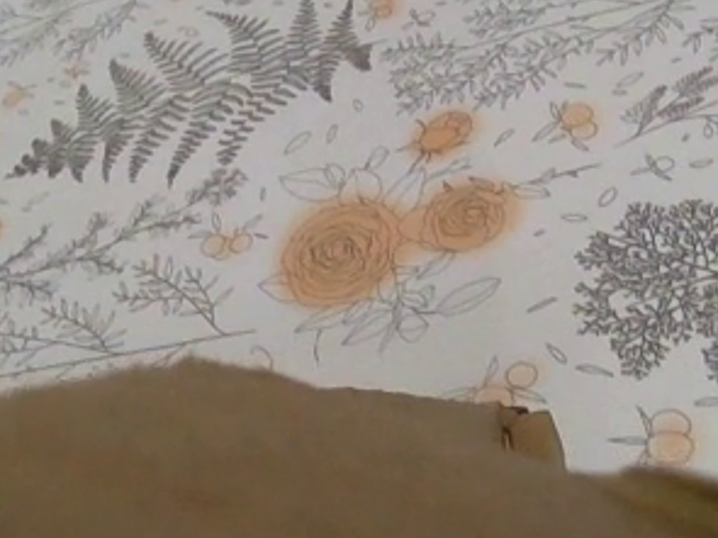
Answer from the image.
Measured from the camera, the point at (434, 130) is 13.0 inches away.
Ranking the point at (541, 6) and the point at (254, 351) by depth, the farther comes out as the point at (541, 6).
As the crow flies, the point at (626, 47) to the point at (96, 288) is 8.0 inches.
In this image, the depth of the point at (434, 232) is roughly 11.9 inches.
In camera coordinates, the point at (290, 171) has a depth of 13.4 inches.
